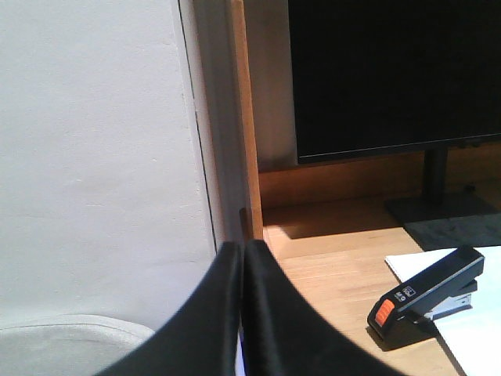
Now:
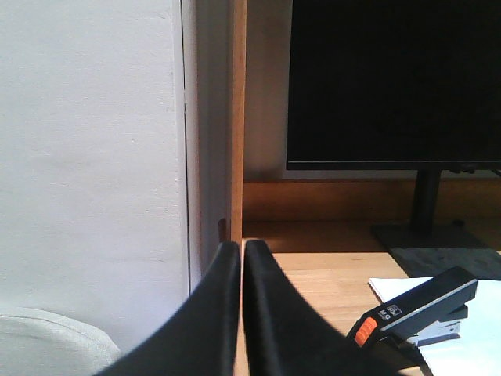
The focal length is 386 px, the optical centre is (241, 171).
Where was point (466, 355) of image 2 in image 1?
[477, 324]
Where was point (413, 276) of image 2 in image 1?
[427, 249]
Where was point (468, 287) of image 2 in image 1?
[475, 264]
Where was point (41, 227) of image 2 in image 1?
[82, 244]
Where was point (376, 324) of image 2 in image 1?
[393, 306]
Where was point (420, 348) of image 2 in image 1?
[435, 321]
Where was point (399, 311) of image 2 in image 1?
[413, 292]
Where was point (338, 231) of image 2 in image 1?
[353, 210]
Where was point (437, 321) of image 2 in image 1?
[449, 297]
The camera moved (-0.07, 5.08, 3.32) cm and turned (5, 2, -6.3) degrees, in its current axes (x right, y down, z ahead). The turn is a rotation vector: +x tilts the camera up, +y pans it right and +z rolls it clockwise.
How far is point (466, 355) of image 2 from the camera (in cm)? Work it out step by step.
In image 1: (477, 324)
Lens distortion: small
Corrected for the turn = (477, 324) rotated by (-5, -2, 6.3) degrees = (448, 386)
Disparity in y = 386 − 355 = 31 px
Pixels from centre = 386 − 171 = 215 px
Depth = (focal length × move down − pixels from centre × move ahead) ÷ disparity = (386 × 5.08 − 215 × 3.32) ÷ 31 = (1960.88 − 713.8) ÷ 31 = 1247.08 ÷ 31 = 40.2 cm
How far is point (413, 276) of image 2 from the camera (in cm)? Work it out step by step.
In image 1: (427, 249)
Lens distortion: small
Corrected for the turn = (427, 249) rotated by (-5, -2, 6.3) degrees = (403, 303)
Disparity in y = 303 − 276 = 27 px
Pixels from centre = 303 − 171 = 132 px
Depth = (focal length × move down − pixels from centre × move ahead) ÷ disparity = (386 × 5.08 − 132 × 3.32) ÷ 27 = (1960.88 − 438.24) ÷ 27 = 1522.64 ÷ 27 = 56.4 cm
